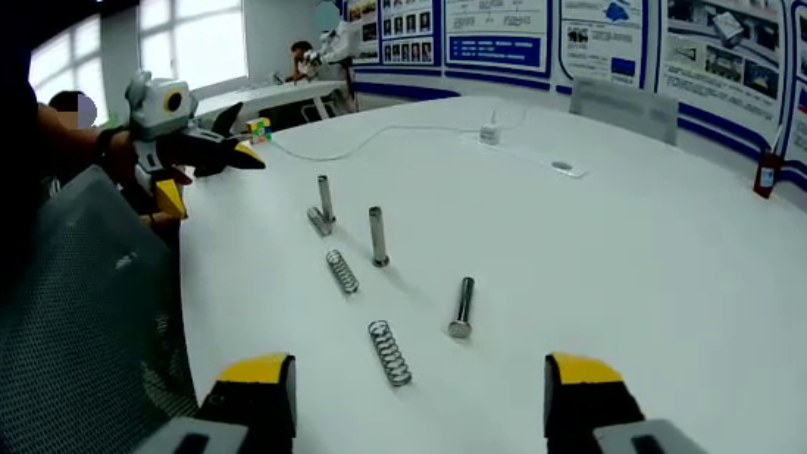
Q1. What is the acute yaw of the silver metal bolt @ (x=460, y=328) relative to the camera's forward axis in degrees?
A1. ~14°

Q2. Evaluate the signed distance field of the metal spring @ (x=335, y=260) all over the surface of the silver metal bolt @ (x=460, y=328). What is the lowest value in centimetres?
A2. ~8.8 centimetres

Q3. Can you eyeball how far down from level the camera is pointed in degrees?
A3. ~32°

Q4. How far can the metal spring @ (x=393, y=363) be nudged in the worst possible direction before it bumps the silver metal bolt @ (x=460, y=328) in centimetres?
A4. ~4.0 centimetres

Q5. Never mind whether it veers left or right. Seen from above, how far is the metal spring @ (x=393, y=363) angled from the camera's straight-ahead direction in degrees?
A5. ~18°

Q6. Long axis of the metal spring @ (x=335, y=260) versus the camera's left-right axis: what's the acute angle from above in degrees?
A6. ~59°

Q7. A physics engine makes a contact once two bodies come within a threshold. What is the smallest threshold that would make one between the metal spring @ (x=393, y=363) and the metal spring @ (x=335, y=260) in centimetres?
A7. ~4.3 centimetres

